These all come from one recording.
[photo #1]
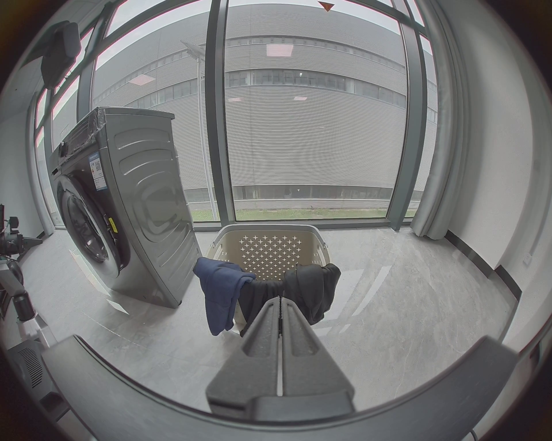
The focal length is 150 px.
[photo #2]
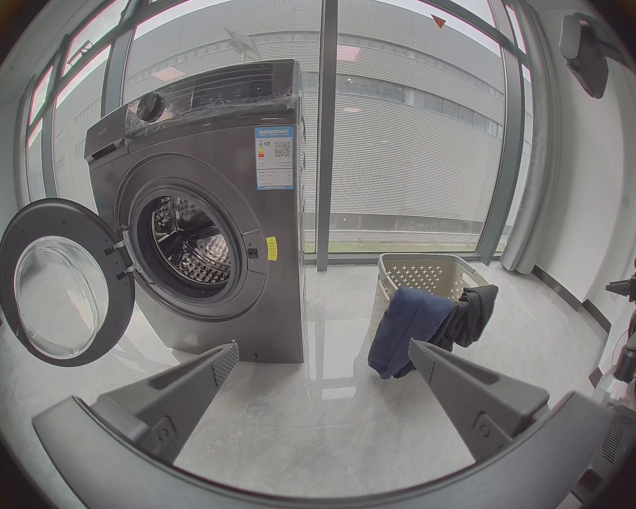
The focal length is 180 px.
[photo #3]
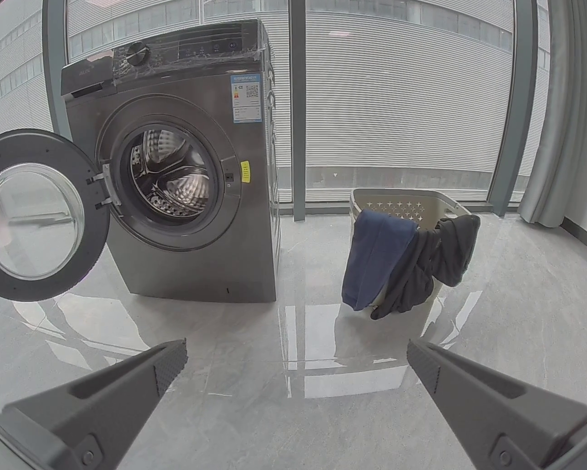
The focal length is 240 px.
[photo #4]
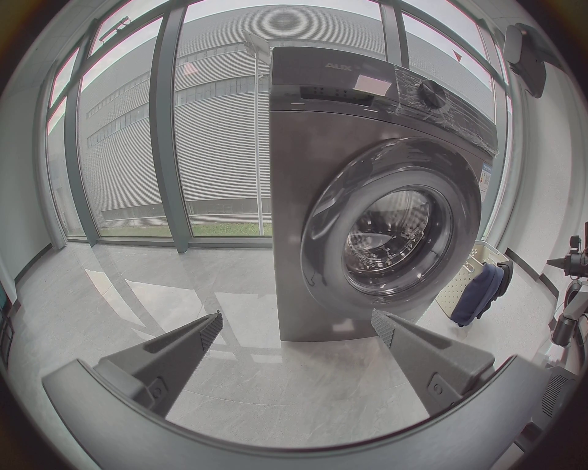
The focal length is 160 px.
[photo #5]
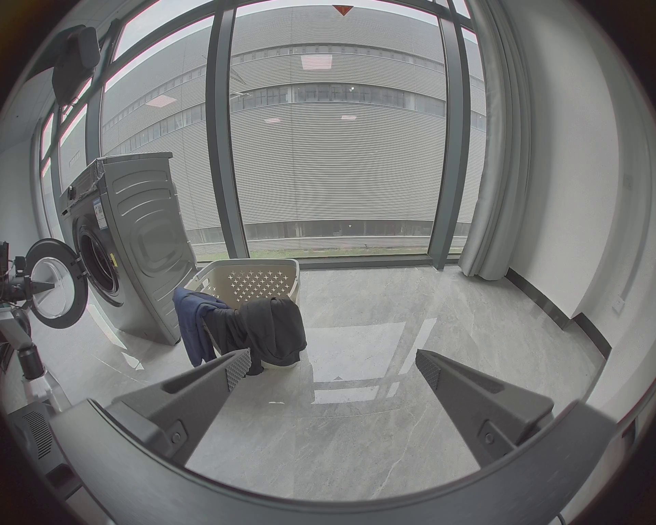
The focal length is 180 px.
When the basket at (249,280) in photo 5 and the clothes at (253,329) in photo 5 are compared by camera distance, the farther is the basket.
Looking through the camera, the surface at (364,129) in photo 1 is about 91.3 centimeters away.
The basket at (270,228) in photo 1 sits 59.1 centimeters from the camera.
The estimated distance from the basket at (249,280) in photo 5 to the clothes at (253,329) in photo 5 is 30.9 centimeters.
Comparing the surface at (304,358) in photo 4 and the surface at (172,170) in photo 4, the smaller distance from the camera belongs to the surface at (304,358) in photo 4.
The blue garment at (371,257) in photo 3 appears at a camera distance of 62.0 centimeters.
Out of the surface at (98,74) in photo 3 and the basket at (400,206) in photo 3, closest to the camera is the surface at (98,74) in photo 3.
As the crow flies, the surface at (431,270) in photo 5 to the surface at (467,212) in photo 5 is 53.8 centimeters.
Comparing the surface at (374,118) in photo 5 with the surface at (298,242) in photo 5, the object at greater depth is the surface at (298,242) in photo 5.
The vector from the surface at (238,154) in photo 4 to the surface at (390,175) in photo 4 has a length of 93.1 centimeters.
